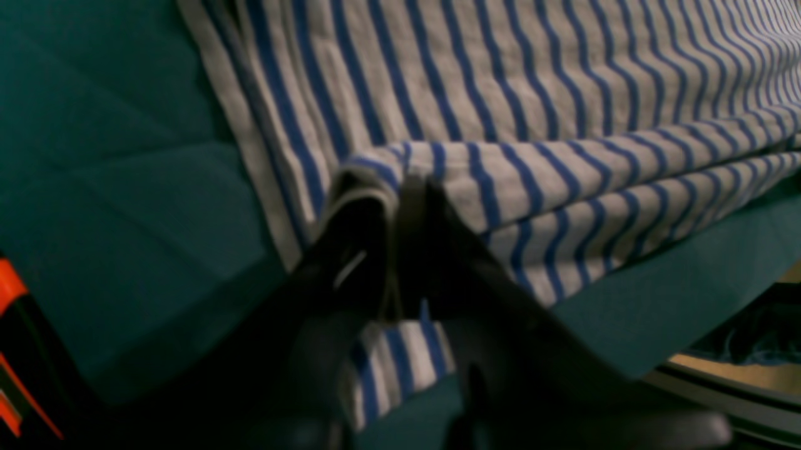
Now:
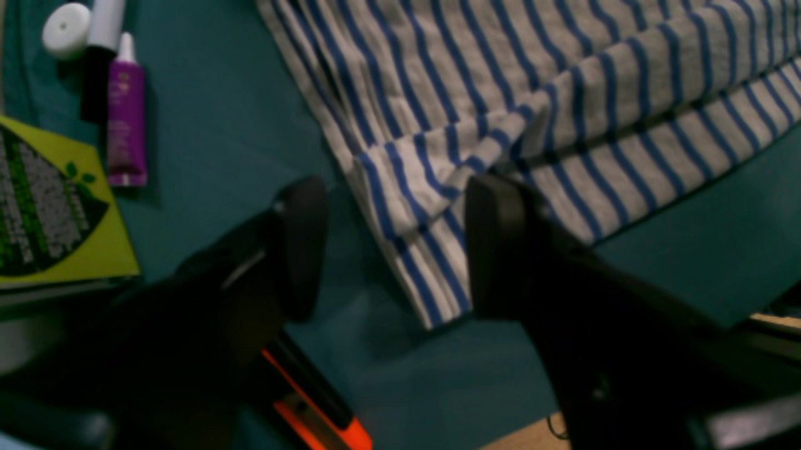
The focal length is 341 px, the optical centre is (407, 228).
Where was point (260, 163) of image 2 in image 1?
[78, 90]
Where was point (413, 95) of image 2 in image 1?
[349, 43]
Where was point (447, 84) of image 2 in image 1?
[395, 40]
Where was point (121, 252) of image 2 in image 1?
out of view
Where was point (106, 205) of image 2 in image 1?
out of view
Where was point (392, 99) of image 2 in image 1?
[317, 40]
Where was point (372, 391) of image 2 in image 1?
out of view
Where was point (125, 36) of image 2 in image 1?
out of view
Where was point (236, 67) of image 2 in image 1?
out of view
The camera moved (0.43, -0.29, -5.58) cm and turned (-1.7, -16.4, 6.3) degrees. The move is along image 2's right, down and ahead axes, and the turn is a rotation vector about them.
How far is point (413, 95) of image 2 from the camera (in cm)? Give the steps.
Same point in image 1: (349, 43)
Lens distortion: small
Without the rotation = (349, 43) rotated by (1.7, 16.4, -6.3) degrees = (426, 35)
Disparity in y = 35 - 95 = -60 px
Pixels from centre = 35 - 228 = -193 px
Depth = (focal length * move down - pixels from centre * move ahead) / disparity = (341 * (-0.29) - (-193) * (-5.58)) / (-60) = (-98.89 - 1076.94) / (-60) = -1175.83 / (-60) = 19.6 cm
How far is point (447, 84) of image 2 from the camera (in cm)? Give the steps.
Same point in image 1: (395, 40)
Lens distortion: small
Without the rotation = (395, 40) rotated by (1.7, 16.4, -6.3) degrees = (472, 19)
Disparity in y = 19 - 84 = -65 px
Pixels from centre = 19 - 228 = -209 px
Depth = (focal length * move down - pixels from centre * move ahead) / disparity = (341 * (-0.29) - (-209) * (-5.58)) / (-65) = (-98.89 - 1166.22) / (-65) = -1265.11 / (-65) = 19.5 cm
